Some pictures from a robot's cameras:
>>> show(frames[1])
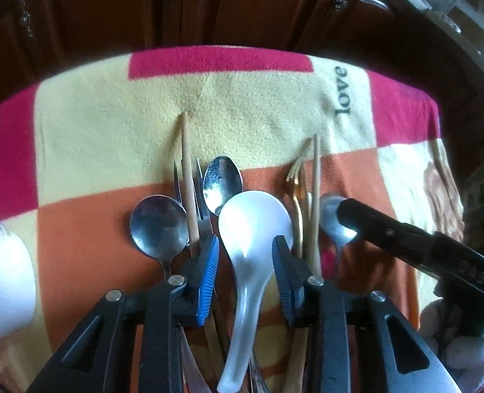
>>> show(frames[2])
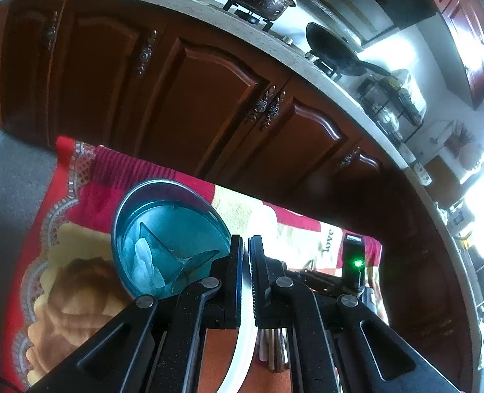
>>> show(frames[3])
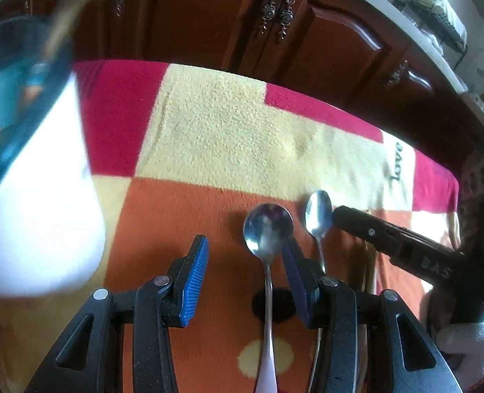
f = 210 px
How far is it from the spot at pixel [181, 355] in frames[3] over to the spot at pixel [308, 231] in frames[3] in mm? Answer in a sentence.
Measured in 3D, the distance from the spot at pixel [181, 355] in frames[3] to the spot at pixel [308, 231] in frames[3] is 142 mm.

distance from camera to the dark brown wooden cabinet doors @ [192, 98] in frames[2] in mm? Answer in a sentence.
The range from the camera to the dark brown wooden cabinet doors @ [192, 98] in frames[2] is 602 mm.

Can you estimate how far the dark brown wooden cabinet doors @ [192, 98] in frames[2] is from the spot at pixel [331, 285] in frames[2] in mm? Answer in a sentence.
The segment joining the spot at pixel [331, 285] in frames[2] and the dark brown wooden cabinet doors @ [192, 98] in frames[2] has a length of 623 mm.

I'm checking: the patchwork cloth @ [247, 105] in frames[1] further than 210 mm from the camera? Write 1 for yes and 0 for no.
0

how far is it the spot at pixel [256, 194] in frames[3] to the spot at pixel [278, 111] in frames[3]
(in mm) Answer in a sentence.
The actual distance between the spot at pixel [256, 194] in frames[3] and the spot at pixel [278, 111] in frames[3] is close to 80 mm.

